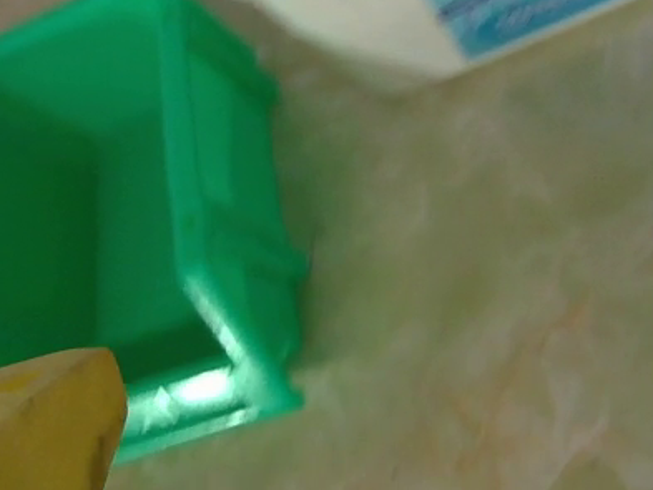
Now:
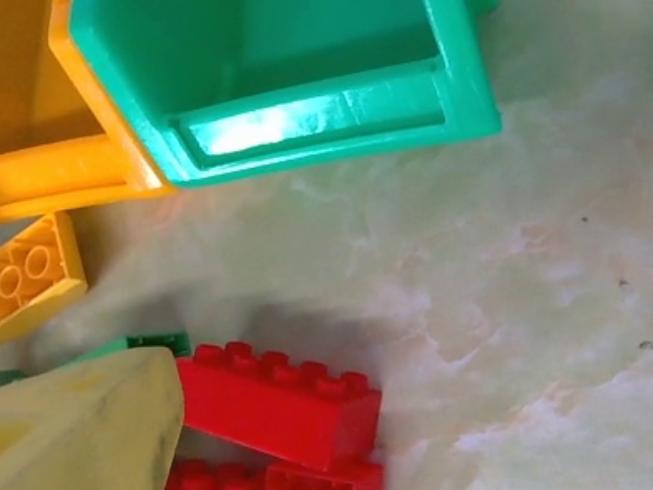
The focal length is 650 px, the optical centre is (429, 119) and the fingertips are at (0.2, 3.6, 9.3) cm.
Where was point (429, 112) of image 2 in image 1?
[236, 397]
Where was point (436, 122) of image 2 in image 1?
[243, 406]
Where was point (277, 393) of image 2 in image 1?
out of view
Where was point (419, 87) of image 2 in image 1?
[223, 378]
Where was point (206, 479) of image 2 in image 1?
out of view
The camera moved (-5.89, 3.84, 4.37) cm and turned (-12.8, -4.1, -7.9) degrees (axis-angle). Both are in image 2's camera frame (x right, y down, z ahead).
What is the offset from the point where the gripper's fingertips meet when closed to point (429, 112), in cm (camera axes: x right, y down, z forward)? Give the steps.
Match in image 1: (236, 397)
Lens distortion: small
Without the rotation = (236, 397) rotated by (12.8, 4.1, 7.9) degrees = (272, 212)
Shift in x = 272 - 429 = -157 px
Pixels from centre = 272 - 429 = -157 px
Depth = (focal length * move right - pixels from centre * move ahead) / shift = (650 * (-5.89) - (-157) * 4.37) / (-157) = (-3828.5 - (-686.09)) / (-157) = -3142.41 / (-157) = 20.0 cm
Right of the camera = (x - centre x) * depth / focal length = (429 - 429) * 20.0 / 650 = 0.0 cm
Down from the camera = (y - centre y) * depth / focal length = (112 - 119) * 20.0 / 650 = -0.2 cm
From the fingertips = (right, down, depth) - fingertips = (0.0, -0.2, 20.0) - (0.2, 3.6, 9.3) = (-0.2, -3.8, 10.7) cm
Between the fingers? no
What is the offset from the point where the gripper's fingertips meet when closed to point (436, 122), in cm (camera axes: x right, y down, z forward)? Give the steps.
Match in image 1: (243, 406)
Lens distortion: small
Without the rotation = (243, 406) rotated by (12.8, 4.1, 7.9) degrees = (278, 220)
Shift in x = 278 - 436 = -158 px
Pixels from centre = 278 - 429 = -151 px
Depth = (focal length * move right - pixels from centre * move ahead) / shift = (650 * (-5.89) - (-151) * 4.37) / (-158) = (-3828.5 - (-659.87)) / (-158) = -3168.63 / (-158) = 20.1 cm
Right of the camera = (x - centre x) * depth / focal length = (436 - 429) * 20.1 / 650 = 0.2 cm
Down from the camera = (y - centre y) * depth / focal length = (122 - 119) * 20.1 / 650 = 0.1 cm
From the fingertips = (right, down, depth) - fingertips = (0.2, 0.1, 20.1) - (0.2, 3.6, 9.3) = (0.0, -3.5, 10.8) cm
Between the fingers? no
